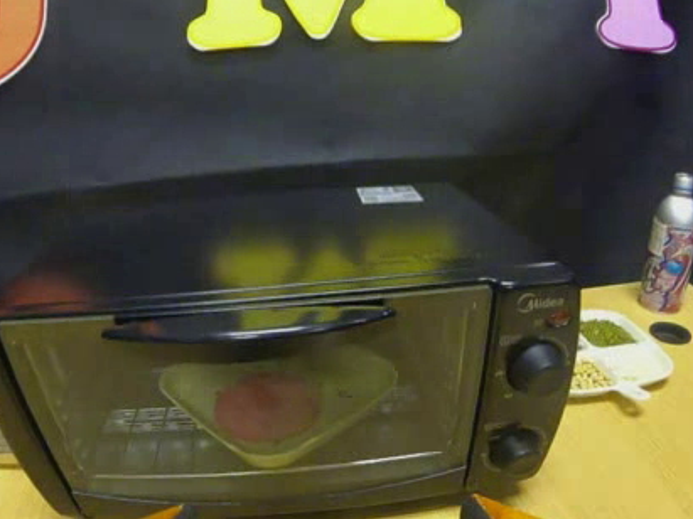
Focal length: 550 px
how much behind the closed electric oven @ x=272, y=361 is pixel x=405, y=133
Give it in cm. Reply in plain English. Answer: 35.7 cm more distance.
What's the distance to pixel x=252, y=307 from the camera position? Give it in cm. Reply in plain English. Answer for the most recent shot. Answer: I'd say 23.5 cm.
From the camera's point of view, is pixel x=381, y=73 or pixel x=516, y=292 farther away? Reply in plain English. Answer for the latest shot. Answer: That's pixel x=381, y=73.
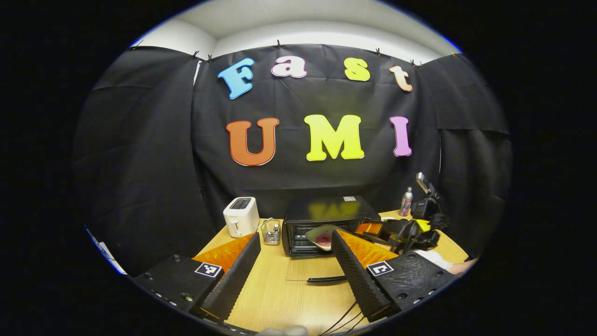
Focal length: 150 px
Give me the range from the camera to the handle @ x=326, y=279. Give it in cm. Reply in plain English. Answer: It's about 31.3 cm away.
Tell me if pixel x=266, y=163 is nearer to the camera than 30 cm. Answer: No
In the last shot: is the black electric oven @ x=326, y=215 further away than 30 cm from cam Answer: Yes
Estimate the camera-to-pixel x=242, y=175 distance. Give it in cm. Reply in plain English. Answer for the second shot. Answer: I'd say 77.1 cm.
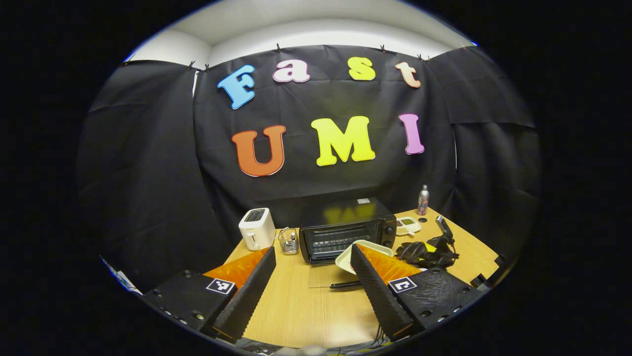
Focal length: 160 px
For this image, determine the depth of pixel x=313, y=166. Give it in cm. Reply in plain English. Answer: Pixel x=313, y=166 sits about 79.3 cm away.
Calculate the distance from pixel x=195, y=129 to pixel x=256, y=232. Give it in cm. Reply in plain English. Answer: Roughly 74.0 cm in a straight line.
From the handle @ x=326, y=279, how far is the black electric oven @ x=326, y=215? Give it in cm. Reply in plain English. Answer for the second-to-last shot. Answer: Approximately 22.9 cm.
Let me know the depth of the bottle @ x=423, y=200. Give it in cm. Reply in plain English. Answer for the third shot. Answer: I'd estimate 63.8 cm.
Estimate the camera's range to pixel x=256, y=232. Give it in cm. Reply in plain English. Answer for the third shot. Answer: 56.0 cm from the camera.
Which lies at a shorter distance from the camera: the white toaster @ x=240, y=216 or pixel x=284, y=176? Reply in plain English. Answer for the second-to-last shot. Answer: The closer one is the white toaster @ x=240, y=216.
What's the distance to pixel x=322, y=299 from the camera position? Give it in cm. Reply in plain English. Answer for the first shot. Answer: Its depth is about 23.8 cm.
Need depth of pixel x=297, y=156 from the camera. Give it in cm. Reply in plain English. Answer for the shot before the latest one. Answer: About 75.9 cm from the camera.
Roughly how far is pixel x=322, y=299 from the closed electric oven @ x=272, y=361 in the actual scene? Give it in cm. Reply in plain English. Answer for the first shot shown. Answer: That's roughly 4.5 cm.
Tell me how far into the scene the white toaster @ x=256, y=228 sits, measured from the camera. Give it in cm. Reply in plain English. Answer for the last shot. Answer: Around 55.7 cm.
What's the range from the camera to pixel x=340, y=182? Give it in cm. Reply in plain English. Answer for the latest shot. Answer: I'd say 80.7 cm.
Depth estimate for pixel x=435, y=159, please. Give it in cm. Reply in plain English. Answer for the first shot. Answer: Close to 62.5 cm.
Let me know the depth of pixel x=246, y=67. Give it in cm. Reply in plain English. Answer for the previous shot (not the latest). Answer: 67.0 cm, roughly.
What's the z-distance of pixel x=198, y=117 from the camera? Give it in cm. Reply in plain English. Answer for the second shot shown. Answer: Maybe 68.5 cm.
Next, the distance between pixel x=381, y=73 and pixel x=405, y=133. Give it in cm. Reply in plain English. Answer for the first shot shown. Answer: approx 8.5 cm
